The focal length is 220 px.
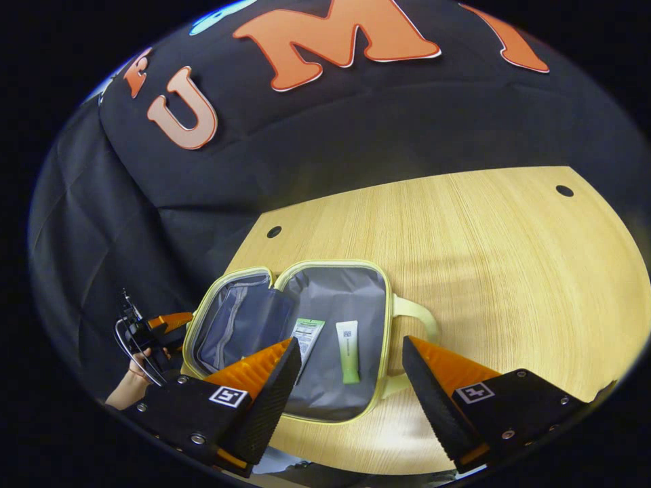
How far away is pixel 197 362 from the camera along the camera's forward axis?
0.32 meters

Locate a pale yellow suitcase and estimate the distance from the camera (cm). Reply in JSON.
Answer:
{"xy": [329, 267], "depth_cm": 37.1}

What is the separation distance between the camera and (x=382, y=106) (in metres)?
0.37

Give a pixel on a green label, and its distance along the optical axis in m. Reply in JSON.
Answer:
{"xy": [306, 336], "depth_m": 0.328}

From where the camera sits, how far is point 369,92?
343mm

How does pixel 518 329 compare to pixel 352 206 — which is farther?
pixel 352 206

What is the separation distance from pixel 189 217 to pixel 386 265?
763mm

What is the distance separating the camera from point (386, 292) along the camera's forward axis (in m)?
0.28

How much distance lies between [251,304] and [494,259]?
1.576 feet

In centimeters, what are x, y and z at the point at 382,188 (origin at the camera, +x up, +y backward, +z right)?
(18.0, -58.0, 15.8)

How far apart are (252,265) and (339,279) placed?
33.0 cm

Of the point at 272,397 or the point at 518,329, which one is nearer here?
the point at 272,397

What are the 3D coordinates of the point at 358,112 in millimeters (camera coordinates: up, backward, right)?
(327, -394, 64)

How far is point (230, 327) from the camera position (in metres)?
0.40

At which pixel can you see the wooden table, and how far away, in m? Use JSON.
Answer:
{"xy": [485, 257], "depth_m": 0.305}

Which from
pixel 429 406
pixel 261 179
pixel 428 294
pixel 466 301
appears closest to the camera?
pixel 429 406

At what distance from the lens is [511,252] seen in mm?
281

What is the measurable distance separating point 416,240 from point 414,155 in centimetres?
24.9

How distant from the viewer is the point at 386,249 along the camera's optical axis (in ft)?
1.40

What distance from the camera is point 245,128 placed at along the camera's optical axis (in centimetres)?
45.8
